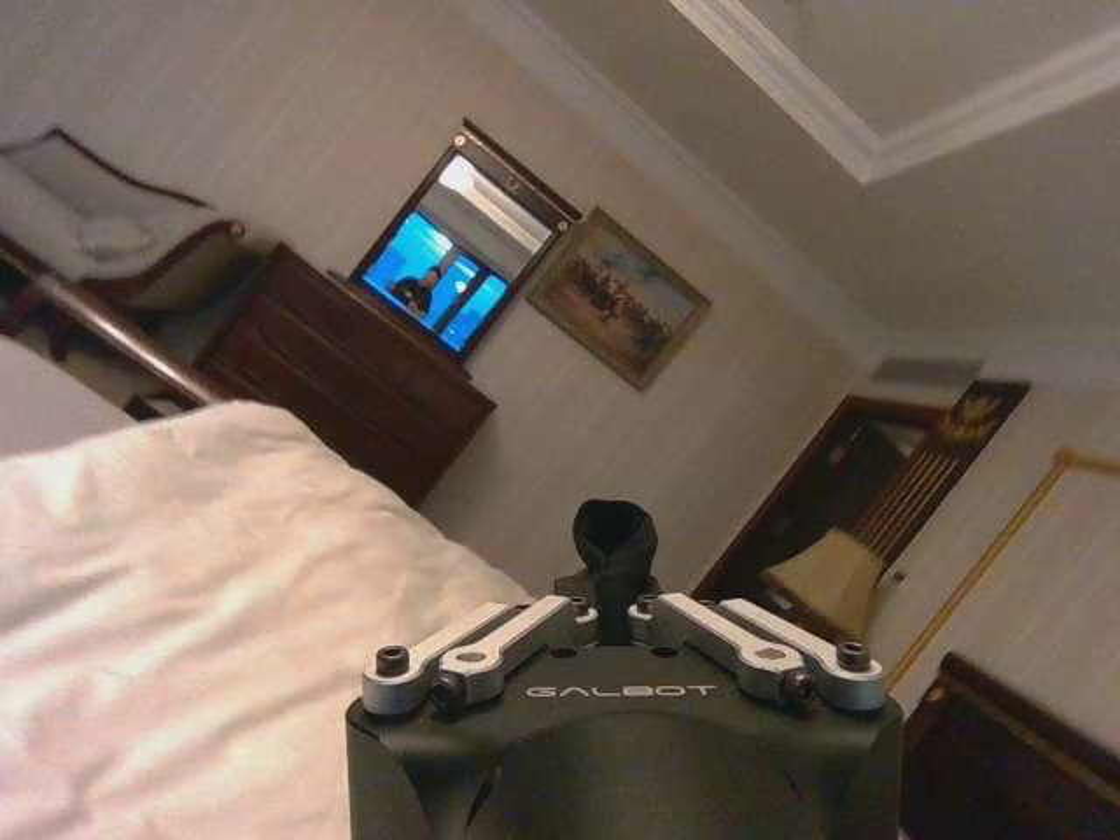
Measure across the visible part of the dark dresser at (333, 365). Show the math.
Real span: about 109.6 cm
Endpoints: (242, 304), (459, 451)
Span in pixels = sqrt((459 - 242)^2 + (451 - 304)^2) = 262 px
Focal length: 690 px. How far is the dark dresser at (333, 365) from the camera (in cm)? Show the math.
Depth = focal length * real span / span in pixels = 690 * 109.6 / 262 = 288.6 cm
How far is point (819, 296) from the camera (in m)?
3.74
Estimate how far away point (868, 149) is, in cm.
267.2
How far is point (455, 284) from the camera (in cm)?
341.8
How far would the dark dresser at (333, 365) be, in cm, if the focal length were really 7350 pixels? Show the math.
Depth = focal length * real span / span in pixels = 7350 * 109.6 / 262 = 3074.7 cm
